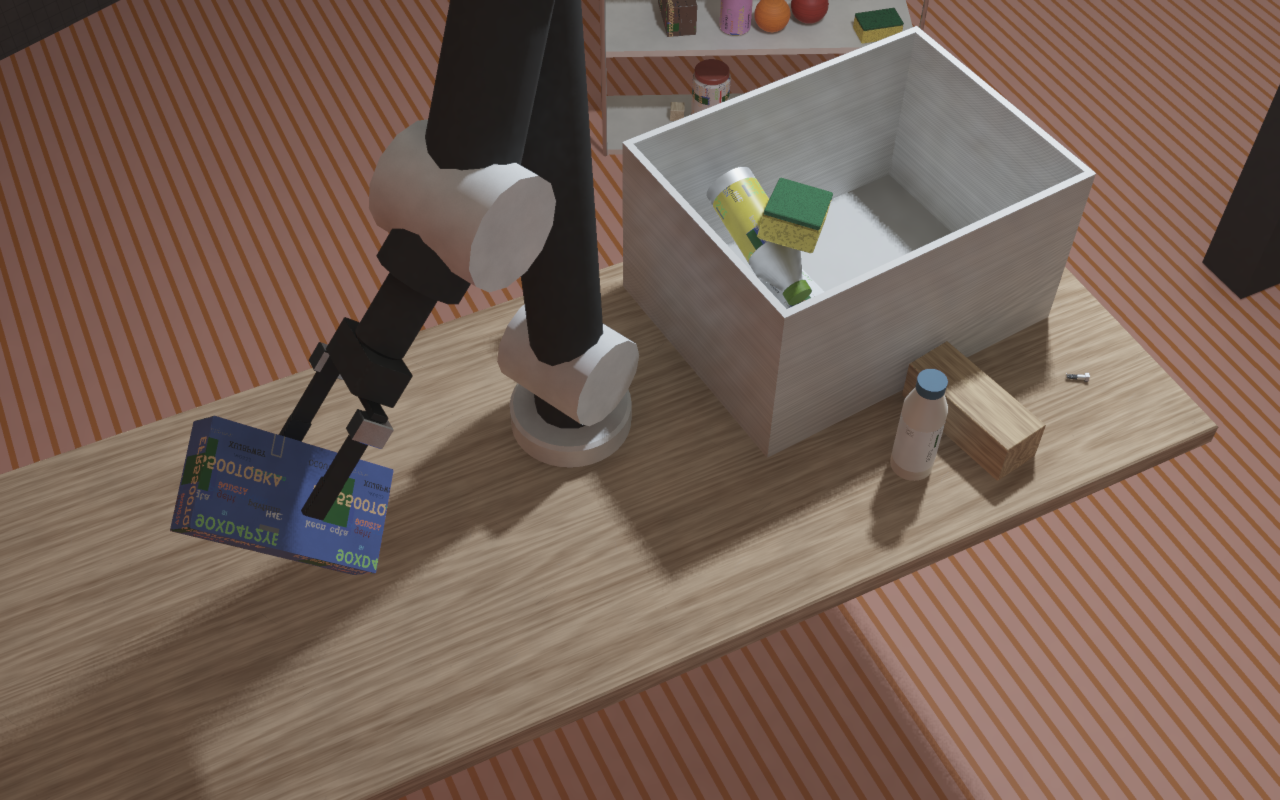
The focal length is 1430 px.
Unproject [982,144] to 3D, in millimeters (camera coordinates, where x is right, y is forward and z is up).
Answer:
(392, 1630, 292)

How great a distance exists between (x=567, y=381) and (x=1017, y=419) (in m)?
0.476

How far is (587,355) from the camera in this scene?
4.665 ft

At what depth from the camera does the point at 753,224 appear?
1561 mm

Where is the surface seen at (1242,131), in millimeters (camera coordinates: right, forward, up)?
(1365, 3231, 608)

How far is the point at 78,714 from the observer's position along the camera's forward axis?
133.3 centimetres

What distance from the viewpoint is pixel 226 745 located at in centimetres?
131.4

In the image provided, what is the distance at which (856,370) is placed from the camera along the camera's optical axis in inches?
59.36

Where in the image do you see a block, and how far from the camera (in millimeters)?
[980,413], 1503 millimeters

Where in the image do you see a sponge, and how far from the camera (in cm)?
(795, 215), 149.4 cm

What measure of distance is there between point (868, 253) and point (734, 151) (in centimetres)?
22.5

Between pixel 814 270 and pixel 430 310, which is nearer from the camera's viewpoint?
pixel 430 310

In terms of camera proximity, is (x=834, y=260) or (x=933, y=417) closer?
(x=933, y=417)

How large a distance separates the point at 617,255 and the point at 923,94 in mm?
1331

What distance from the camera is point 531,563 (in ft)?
4.737

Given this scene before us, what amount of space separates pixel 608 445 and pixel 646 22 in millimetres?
1727

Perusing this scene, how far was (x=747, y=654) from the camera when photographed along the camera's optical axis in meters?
2.365

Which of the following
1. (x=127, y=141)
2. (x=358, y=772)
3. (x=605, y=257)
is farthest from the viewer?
(x=127, y=141)

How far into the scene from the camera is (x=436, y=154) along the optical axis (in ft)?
3.570
